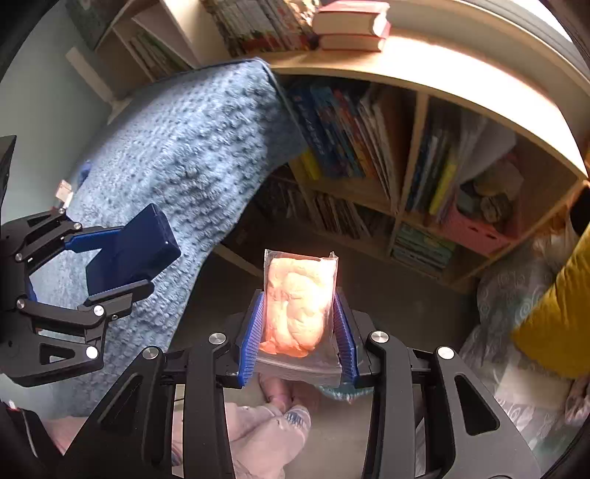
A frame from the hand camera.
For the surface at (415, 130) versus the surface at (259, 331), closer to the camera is the surface at (259, 331).
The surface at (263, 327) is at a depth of 4.3 inches.
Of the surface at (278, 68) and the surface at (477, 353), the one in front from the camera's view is the surface at (278, 68).
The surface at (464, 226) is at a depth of 15.0 inches.
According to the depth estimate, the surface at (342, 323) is 3.5 inches from the camera.
